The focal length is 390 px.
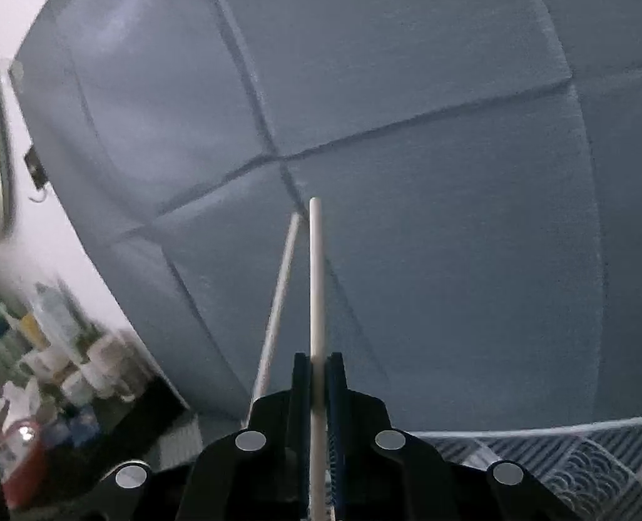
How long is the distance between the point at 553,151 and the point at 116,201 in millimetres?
426

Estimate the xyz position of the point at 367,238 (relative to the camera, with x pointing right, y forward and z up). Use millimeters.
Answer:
(35, 285, 16)

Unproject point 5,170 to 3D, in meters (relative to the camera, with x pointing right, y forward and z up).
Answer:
(-0.542, 0.486, 0.162)

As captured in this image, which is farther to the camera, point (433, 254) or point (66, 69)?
point (66, 69)

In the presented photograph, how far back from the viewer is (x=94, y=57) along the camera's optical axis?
12.00 inches

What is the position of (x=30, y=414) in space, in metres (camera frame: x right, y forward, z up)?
(-0.511, 0.494, -0.270)

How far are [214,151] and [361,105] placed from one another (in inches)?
5.26

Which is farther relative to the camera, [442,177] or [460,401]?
[460,401]

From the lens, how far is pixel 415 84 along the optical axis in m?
0.21

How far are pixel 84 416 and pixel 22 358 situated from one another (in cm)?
34.8

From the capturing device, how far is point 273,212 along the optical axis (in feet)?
1.01

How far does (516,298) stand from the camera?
25.7 centimetres

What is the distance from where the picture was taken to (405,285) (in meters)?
0.29

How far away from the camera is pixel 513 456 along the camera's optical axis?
30.9 cm

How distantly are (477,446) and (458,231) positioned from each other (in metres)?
0.24

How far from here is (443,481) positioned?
0.06 meters

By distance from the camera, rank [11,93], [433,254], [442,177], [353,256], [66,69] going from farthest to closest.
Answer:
[11,93] > [66,69] > [353,256] > [433,254] > [442,177]

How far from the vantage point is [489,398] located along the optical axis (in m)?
0.32

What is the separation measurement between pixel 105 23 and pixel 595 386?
56.5 centimetres

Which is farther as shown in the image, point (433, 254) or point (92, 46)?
point (92, 46)

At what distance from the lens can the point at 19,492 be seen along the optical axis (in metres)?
0.34

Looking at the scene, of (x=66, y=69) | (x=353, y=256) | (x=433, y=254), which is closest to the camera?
(x=433, y=254)

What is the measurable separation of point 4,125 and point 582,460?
0.89 m
